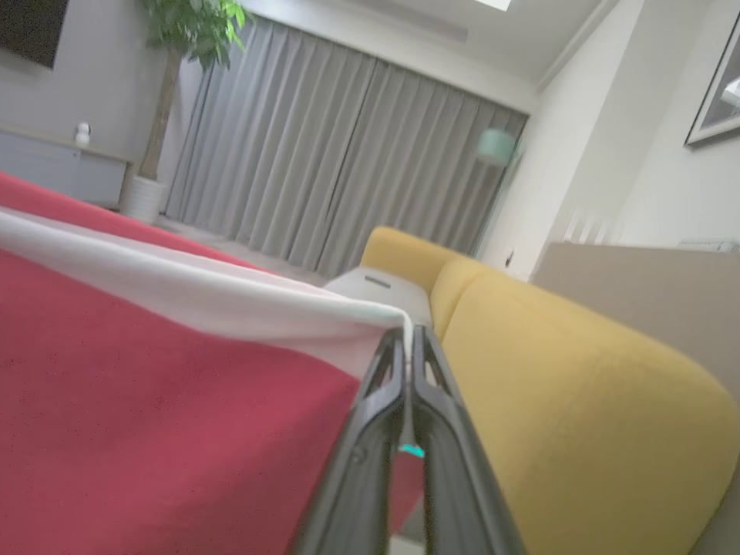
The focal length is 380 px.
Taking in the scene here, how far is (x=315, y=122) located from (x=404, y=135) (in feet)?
2.80

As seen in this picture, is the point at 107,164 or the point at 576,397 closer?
the point at 576,397

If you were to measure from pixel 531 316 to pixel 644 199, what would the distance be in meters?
1.21

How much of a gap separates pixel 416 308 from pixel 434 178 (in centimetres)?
215.3

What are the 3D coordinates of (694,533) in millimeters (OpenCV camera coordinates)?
(470, 371, 467)

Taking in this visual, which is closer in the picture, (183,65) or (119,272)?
(119,272)

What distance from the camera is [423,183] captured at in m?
3.75

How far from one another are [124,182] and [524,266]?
279.5cm

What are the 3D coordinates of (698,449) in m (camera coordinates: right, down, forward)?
(0.452, 0.235, 0.457)

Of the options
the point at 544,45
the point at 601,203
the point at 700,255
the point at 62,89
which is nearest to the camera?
the point at 700,255

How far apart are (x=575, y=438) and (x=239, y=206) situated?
3.92 meters

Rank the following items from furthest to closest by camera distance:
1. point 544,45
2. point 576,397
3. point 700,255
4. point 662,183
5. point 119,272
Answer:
1. point 544,45
2. point 662,183
3. point 700,255
4. point 576,397
5. point 119,272

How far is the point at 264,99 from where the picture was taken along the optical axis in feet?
12.54

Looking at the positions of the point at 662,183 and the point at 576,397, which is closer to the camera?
the point at 576,397

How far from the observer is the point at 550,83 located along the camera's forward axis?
10.395 feet

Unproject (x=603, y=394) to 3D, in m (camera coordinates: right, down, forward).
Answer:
(0.320, 0.159, 0.481)

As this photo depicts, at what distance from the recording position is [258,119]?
3.85 metres

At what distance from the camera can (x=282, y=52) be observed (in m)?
3.76

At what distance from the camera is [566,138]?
2036mm

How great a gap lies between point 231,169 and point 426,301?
2.65 m

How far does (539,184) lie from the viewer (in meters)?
2.26

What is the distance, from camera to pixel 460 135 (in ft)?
12.03

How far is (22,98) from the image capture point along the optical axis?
2397mm
